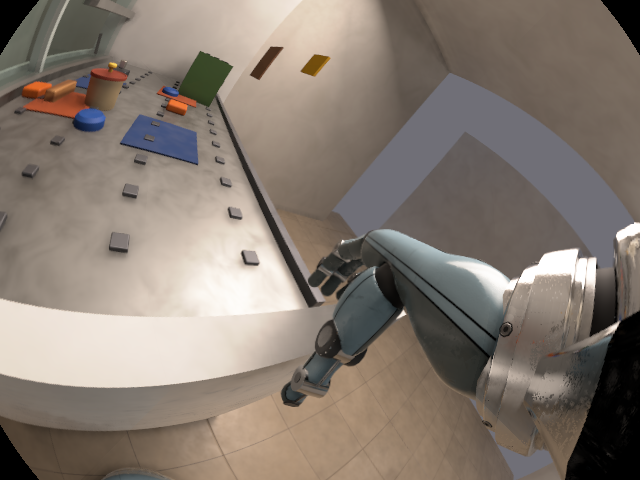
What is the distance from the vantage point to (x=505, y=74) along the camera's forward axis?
1272mm

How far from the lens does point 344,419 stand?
1.117 metres

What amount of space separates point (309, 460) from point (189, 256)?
1.289m

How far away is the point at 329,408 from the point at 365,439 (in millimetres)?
371

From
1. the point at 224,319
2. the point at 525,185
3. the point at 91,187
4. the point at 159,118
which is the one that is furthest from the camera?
the point at 525,185

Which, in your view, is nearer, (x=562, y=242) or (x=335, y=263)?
(x=335, y=263)

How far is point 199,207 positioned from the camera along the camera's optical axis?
32.1 centimetres

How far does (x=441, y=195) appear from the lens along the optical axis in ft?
12.404

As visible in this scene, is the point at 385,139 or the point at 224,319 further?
the point at 385,139

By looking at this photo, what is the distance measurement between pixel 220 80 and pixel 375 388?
2218mm

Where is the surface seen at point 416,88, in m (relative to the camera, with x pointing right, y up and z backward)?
(1.223, 1.921, -2.181)

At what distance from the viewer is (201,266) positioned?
0.812ft

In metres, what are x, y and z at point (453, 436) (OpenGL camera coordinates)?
(1.418, -2.087, -1.391)

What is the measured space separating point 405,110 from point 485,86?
1.183 metres

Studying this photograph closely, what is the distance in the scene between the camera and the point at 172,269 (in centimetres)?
21.4

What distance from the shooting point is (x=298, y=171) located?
244.8 centimetres

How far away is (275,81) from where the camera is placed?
1.552 meters

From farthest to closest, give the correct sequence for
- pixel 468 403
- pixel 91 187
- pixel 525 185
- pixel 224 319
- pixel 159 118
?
pixel 525 185
pixel 468 403
pixel 159 118
pixel 91 187
pixel 224 319

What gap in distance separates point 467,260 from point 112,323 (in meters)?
0.168

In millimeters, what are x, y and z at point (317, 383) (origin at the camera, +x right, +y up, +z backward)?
(-1, -85, -113)

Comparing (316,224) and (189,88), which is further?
(316,224)

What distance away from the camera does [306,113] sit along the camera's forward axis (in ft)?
6.349

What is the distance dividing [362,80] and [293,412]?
9.306 feet
